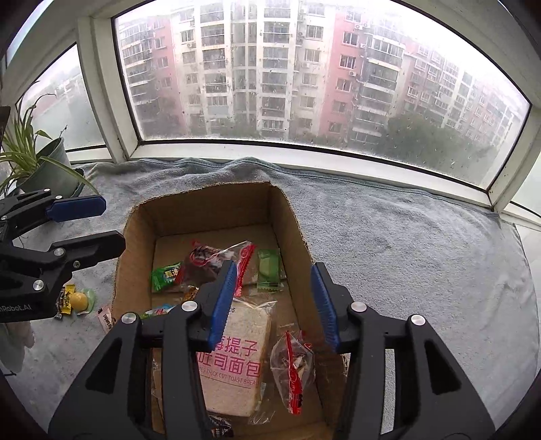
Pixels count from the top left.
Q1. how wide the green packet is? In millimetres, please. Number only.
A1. 23

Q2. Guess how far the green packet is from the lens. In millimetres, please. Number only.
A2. 208

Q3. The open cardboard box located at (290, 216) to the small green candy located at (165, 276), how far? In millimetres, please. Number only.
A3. 145

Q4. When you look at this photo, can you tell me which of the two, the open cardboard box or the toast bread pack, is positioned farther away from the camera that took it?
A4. open cardboard box

